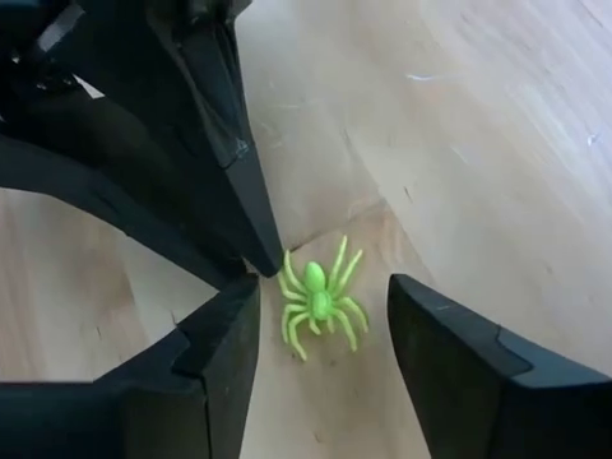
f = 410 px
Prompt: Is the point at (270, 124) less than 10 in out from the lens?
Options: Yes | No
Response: Yes

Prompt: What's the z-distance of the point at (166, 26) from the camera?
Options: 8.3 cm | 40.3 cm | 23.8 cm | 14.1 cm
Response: 8.3 cm

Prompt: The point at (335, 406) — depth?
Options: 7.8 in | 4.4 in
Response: 4.4 in

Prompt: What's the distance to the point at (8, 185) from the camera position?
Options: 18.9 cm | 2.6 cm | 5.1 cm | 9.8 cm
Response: 9.8 cm

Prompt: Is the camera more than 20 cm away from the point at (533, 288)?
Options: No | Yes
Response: No

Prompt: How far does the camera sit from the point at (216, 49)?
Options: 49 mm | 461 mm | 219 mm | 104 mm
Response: 104 mm

